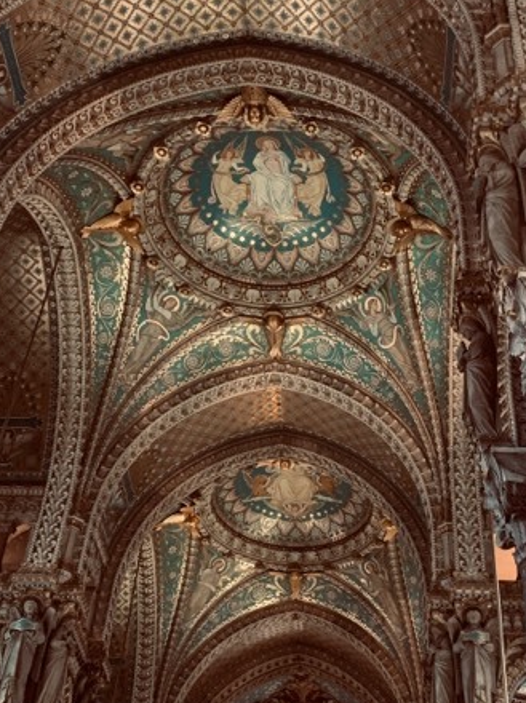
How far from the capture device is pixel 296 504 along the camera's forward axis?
2182 cm

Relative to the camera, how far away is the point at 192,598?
22574mm

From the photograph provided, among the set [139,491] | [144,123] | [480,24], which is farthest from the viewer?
[139,491]

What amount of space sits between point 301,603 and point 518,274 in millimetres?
16185

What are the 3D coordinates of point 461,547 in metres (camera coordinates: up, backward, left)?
(-2.70, -16.03, -2.74)

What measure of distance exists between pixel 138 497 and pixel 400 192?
6.78m

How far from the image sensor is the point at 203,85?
534 inches

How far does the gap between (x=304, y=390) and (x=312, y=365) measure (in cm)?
50

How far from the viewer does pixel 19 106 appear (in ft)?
42.8

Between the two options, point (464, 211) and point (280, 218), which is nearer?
point (464, 211)

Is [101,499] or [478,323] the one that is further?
[101,499]

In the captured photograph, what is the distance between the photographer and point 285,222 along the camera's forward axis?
54.7 feet

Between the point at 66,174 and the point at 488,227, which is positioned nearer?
the point at 488,227

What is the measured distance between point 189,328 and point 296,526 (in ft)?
20.5

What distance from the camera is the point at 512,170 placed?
9426mm

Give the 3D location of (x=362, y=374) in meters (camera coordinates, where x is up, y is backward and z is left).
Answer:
(-0.35, -17.65, -1.50)

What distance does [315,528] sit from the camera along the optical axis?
22132 mm

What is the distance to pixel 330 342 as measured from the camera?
1772 cm

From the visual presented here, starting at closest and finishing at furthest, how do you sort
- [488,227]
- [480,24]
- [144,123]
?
1. [488,227]
2. [480,24]
3. [144,123]

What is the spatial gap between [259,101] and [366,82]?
206 cm

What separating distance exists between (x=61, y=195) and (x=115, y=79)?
8.90 feet

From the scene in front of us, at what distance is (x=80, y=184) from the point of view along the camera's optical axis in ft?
51.4

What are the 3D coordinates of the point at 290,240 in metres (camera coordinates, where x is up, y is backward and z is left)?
(1.61, -16.88, -0.40)
